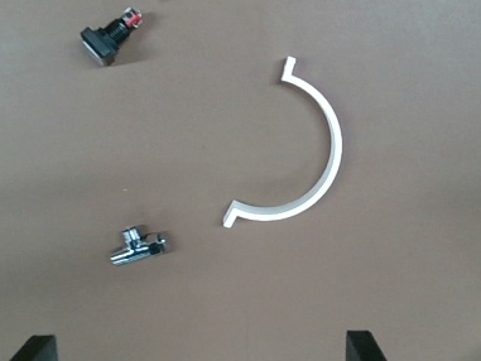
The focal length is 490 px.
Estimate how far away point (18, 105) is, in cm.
52.8
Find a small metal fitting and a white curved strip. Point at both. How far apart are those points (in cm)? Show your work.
Small metal fitting: pixel (139, 248), depth ≈ 53.9 cm
White curved strip: pixel (260, 213), depth ≈ 53.5 cm
Gap across the image ≈ 13.8 cm
Depth gap = 53.9 - 53.5 = 0.4 cm
Distance = √(gap across the image² + depth gap²) = √(13.8² + 0.4²) = 13.8 cm
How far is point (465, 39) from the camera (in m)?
0.519
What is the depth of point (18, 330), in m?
0.571
